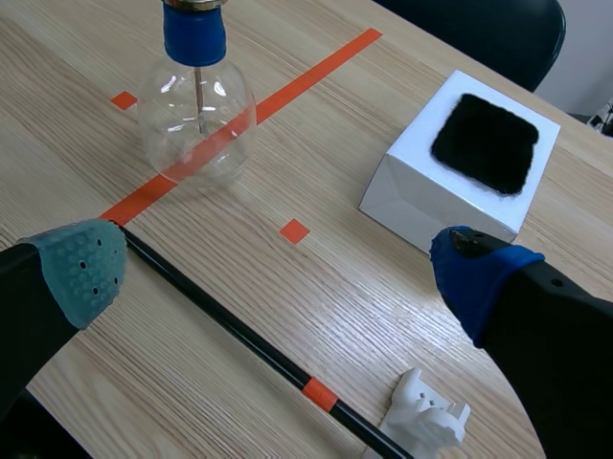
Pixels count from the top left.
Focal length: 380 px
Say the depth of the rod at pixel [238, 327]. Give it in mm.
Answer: 270mm
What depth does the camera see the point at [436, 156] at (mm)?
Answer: 293mm
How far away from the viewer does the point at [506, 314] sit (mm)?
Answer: 84mm
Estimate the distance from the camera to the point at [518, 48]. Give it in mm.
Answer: 520mm
